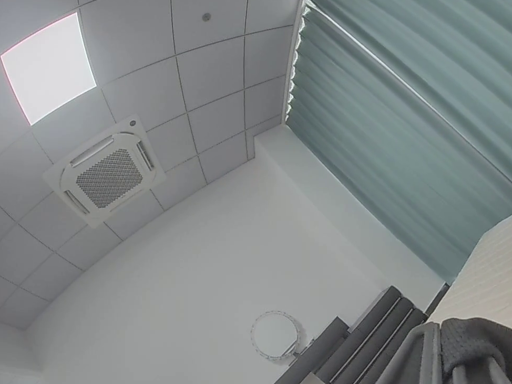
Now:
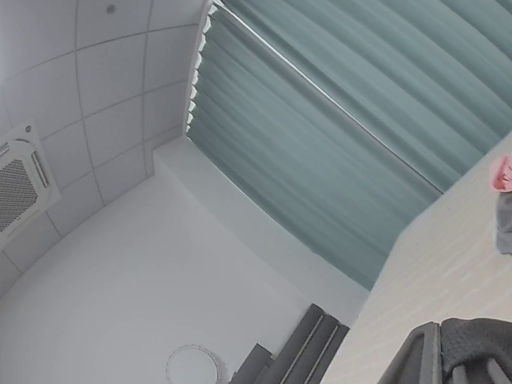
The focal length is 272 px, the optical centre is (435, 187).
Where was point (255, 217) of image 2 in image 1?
[347, 202]
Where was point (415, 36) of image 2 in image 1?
[508, 41]
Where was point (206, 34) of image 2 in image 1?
[302, 34]
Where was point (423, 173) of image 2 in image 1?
[511, 178]
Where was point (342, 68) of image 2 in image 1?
[435, 70]
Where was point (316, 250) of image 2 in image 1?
[400, 236]
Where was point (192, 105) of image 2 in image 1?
[291, 97]
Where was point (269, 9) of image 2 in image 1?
[361, 11]
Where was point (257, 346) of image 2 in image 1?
[336, 319]
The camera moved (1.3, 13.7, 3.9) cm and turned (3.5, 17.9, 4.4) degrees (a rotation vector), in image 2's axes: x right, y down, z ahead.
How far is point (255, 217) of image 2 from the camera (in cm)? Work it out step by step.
In image 1: (347, 202)
Lens distortion: too large to triangulate
Depth by eye ≈ 255.2 cm
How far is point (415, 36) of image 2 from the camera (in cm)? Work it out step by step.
In image 1: (508, 41)
Lens distortion: too large to triangulate
Depth by eye ≈ 153.1 cm
